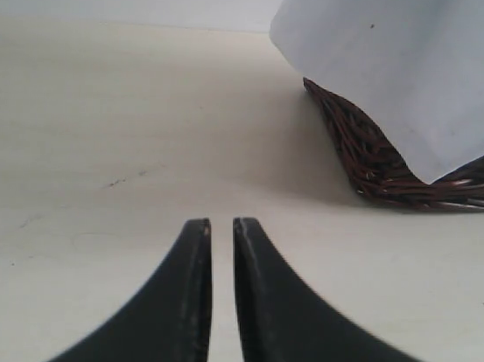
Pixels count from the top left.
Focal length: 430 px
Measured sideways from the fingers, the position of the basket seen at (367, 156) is 13.4 cm to the right.
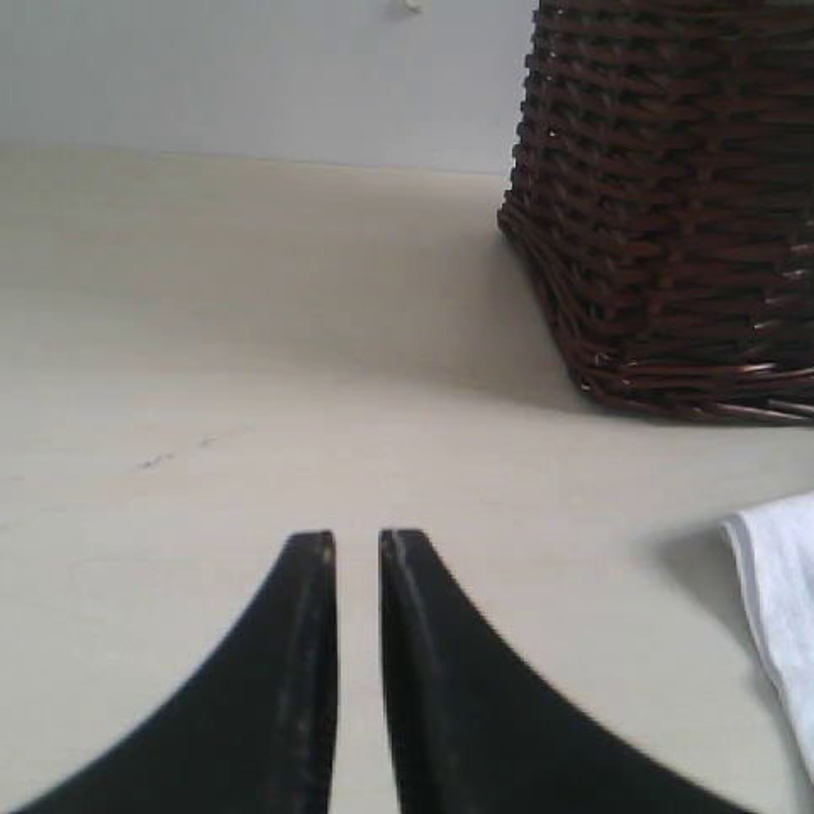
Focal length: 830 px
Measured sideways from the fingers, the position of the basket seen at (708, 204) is 14.8 cm to the right.
